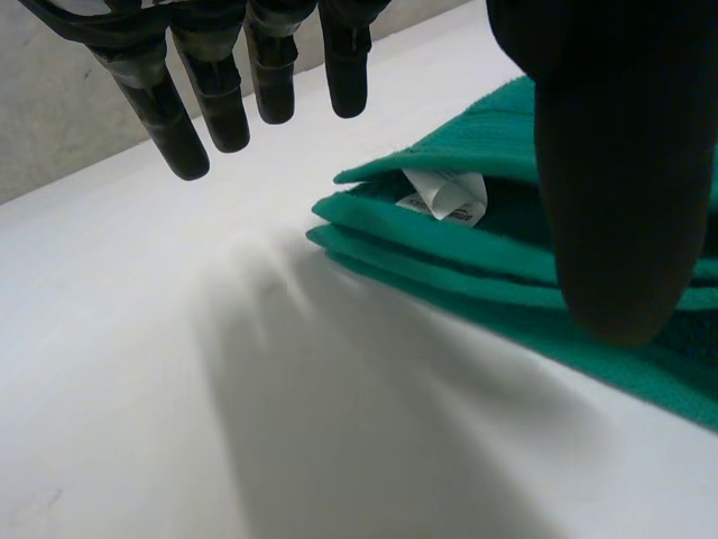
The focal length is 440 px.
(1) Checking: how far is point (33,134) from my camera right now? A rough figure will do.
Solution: 561 mm.
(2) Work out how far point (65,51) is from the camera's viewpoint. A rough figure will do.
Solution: 540 mm.
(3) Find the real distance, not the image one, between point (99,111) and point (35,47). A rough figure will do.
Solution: 90 mm.
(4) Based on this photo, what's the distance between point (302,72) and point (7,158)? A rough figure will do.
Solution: 413 mm.
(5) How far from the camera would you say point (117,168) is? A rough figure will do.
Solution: 562 mm.
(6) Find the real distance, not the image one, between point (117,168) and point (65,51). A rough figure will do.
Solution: 152 mm.
